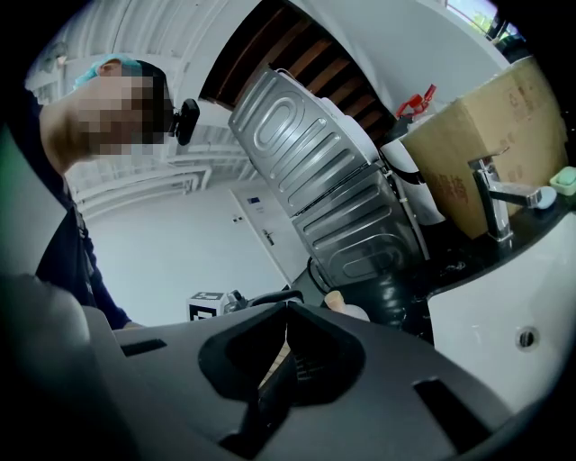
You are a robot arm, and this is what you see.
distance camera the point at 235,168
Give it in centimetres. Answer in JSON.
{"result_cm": 243.3}
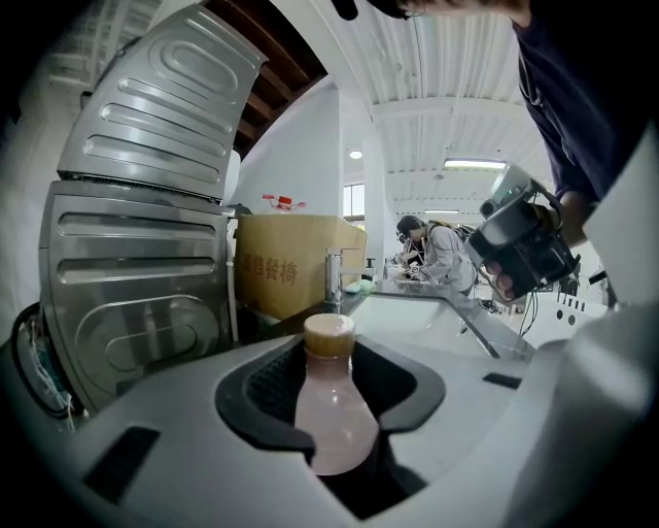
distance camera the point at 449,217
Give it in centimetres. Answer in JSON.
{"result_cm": 469.9}
